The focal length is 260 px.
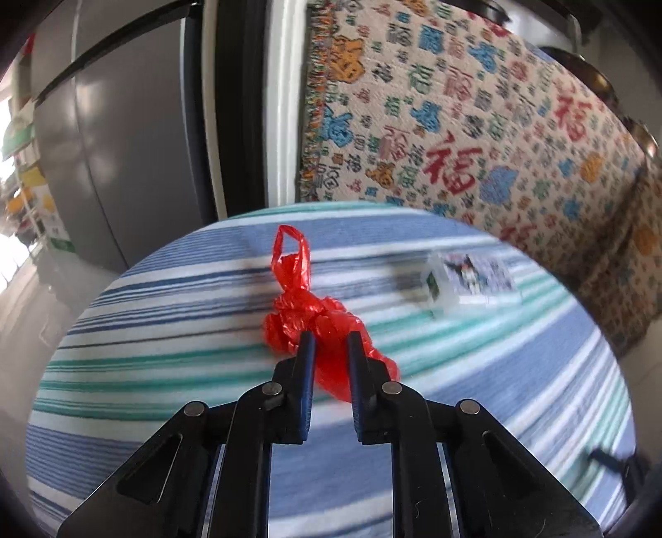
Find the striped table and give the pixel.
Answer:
[166, 364]

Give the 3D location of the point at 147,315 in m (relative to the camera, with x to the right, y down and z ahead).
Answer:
(-0.140, 0.031, 0.160)

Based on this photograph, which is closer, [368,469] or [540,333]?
[368,469]

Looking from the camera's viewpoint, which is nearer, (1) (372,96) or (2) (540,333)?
(2) (540,333)

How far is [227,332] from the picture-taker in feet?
0.53

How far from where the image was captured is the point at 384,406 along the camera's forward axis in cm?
7.4

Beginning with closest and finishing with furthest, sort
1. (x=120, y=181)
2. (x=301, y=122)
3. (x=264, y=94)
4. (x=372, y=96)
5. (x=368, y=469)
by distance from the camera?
(x=368, y=469) < (x=264, y=94) < (x=372, y=96) < (x=301, y=122) < (x=120, y=181)

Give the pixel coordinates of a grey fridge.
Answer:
(116, 145)

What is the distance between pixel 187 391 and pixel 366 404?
117mm

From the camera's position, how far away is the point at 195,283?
7.44 inches

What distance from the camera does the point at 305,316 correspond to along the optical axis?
14.3 cm

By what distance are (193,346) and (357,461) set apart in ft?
0.41

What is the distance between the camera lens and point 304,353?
10.0cm

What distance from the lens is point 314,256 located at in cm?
22.8

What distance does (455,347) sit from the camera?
17.4 centimetres

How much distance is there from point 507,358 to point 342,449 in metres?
0.15

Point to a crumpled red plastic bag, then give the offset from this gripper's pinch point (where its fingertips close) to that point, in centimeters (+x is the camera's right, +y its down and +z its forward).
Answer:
(323, 327), offset (-0.3, -0.7, 0.2)

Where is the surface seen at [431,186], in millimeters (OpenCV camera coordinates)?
(206, -178, 470)

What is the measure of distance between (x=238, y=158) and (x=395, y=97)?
0.30m

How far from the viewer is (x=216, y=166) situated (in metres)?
0.42
